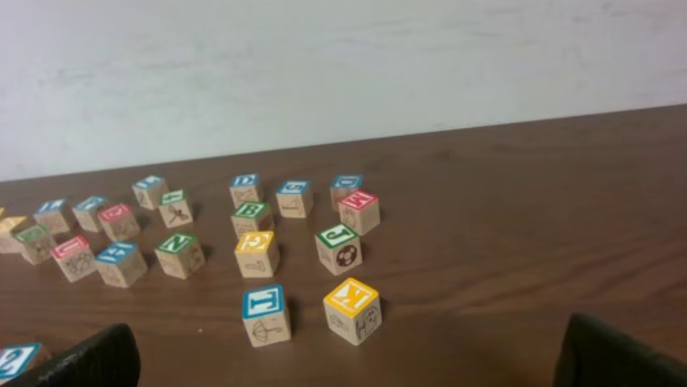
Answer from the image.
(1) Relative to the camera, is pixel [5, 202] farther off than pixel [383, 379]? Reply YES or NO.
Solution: YES
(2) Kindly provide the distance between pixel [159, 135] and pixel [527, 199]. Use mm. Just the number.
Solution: 508
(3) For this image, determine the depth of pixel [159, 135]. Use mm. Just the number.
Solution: 623
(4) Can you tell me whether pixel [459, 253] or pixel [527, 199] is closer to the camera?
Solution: pixel [459, 253]
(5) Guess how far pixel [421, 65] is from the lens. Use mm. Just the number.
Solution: 569
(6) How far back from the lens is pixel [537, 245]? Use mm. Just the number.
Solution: 369
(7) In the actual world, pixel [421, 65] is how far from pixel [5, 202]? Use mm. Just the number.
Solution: 617
